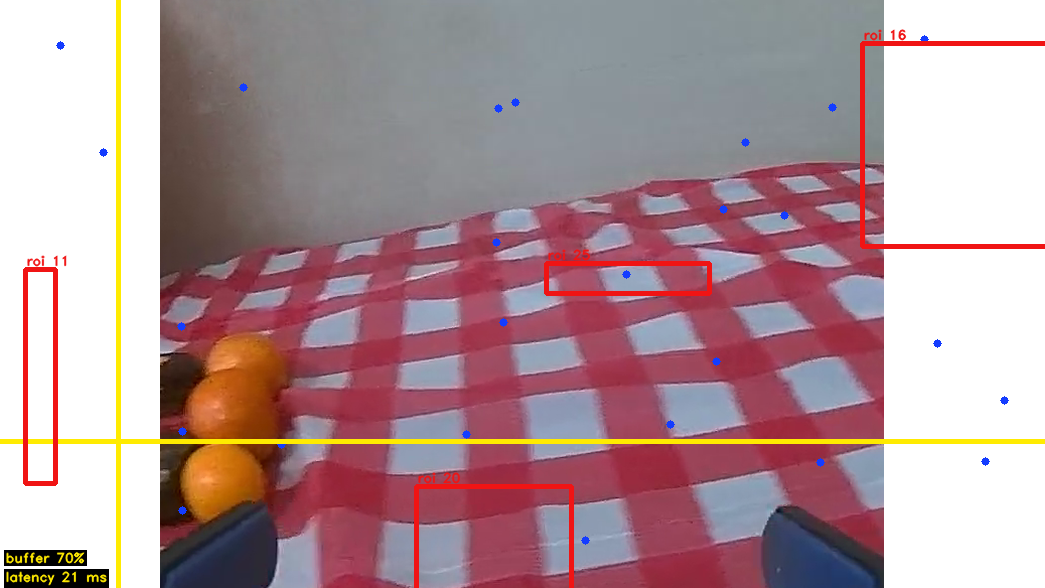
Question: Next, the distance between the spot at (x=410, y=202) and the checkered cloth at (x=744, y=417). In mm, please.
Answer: About 337 mm.

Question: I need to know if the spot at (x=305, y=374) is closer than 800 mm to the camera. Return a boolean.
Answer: True

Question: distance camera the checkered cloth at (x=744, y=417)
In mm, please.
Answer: About 286 mm.

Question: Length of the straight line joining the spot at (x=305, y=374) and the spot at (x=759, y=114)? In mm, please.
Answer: About 385 mm.

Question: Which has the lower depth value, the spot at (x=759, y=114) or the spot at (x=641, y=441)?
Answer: The spot at (x=641, y=441).

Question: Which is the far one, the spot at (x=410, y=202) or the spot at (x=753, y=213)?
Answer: The spot at (x=410, y=202).

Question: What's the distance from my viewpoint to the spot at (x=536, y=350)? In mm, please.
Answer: About 355 mm.

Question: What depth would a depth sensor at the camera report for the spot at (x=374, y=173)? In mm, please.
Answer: About 541 mm.

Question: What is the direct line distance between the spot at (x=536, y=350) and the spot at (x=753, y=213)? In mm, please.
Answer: About 208 mm.

